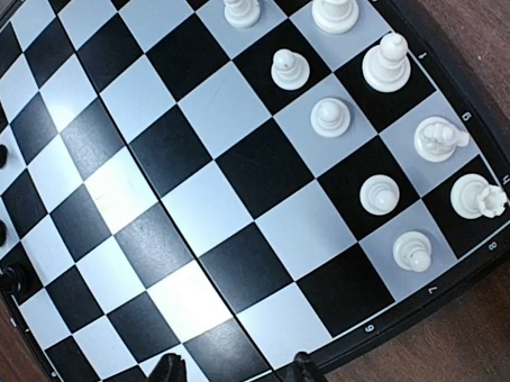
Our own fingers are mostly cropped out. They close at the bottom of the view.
Whether the board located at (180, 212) is to the gripper's right.
A. No B. Yes
A.

Give the up/down error between the gripper's forward axis and the pawn located at (242, 11), measured in the wrist camera view.
A. down: 9 cm B. up: 9 cm
B.

fingertips to the pawn located at (242, 11), forward component along the gripper's pointing direction only?
A. 37 cm B. 20 cm C. 11 cm D. 70 cm
C.

How much further along its pointing direction must the tool tip go to reach the level of the board?
A. 8 cm B. 18 cm
A.

